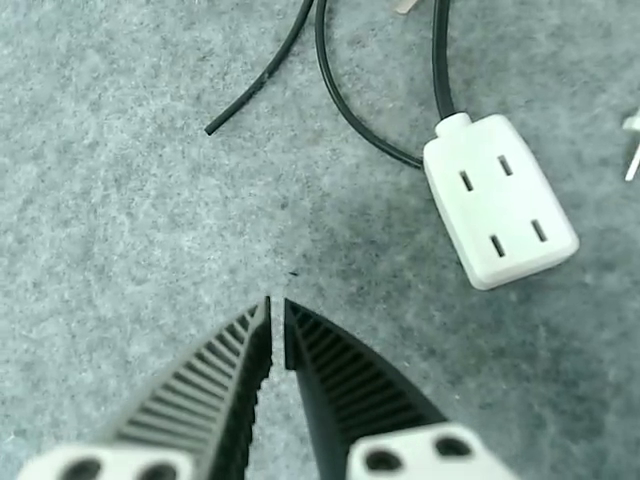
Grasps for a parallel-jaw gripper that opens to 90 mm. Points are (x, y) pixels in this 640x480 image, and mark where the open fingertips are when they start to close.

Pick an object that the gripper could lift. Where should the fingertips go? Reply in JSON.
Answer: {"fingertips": [[410, 238], [572, 172]]}

